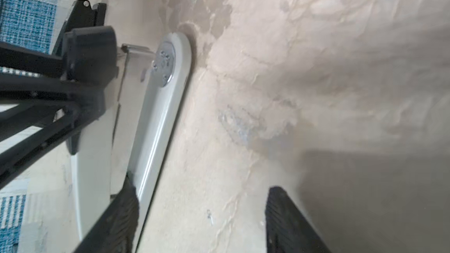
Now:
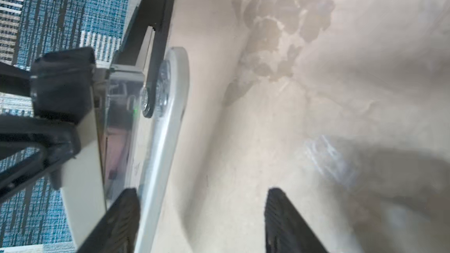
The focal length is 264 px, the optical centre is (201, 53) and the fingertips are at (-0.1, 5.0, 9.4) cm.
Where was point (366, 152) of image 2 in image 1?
[255, 111]
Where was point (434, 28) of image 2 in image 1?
[287, 19]
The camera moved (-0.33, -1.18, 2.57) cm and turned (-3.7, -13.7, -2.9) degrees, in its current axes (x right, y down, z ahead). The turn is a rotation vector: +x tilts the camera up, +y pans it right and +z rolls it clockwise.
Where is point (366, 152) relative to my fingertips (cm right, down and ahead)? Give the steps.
Match in image 1: (255, 111)
Lens distortion: small
Corrected for the turn = (255, 111) rotated by (3.7, 13.7, 2.9) degrees = (321, 102)
Disparity in y = 102 - 152 = -50 px
Pixels from centre = 102 - 53 = 49 px
Depth = (focal length * move down - pixels from centre * move ahead) / disparity = (264 * (-1.18) - 49 * 2.57) / (-50) = (-311.52 - 125.93) / (-50) = -437.45 / (-50) = 8.7 cm
Right of the camera ≈ 5.5 cm
Down from the camera ≈ 3.1 cm
Offset = (right, down, depth) - fingertips = (5.5, 3.1, 8.7) - (-0.1, 5.0, 9.4) = (5.6, -1.9, -0.7) cm
If I closed now, would that point be between the fingertips? no
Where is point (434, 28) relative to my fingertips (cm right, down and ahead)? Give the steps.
Match in image 1: (287, 19)
Lens distortion: small
Corrected for the turn = (287, 19) rotated by (3.7, 13.7, 2.9) degrees = (368, 3)
Disparity in x = 368 - 434 = -66 px
Pixels from centre = 368 - 201 = 167 px
Depth = (focal length * move right - pixels from centre * move ahead) / disparity = (264 * (-0.33) - 167 * 2.57) / (-66) = (-87.12 - 429.19) / (-66) = -516.31 / (-66) = 7.8 cm
Right of the camera = (x - centre x) * depth / focal length = (434 - 201) * 7.8 / 264 = 6.9 cm
Down from the camera = (y - centre y) * depth / focal length = (28 - 53) * 7.8 / 264 = -0.7 cm
Offset = (right, down, depth) - fingertips = (6.9, -0.7, 7.8) - (-0.1, 5.0, 9.4) = (7.0, -5.7, -1.6) cm
If I closed now, would that point be between the fingertips? no
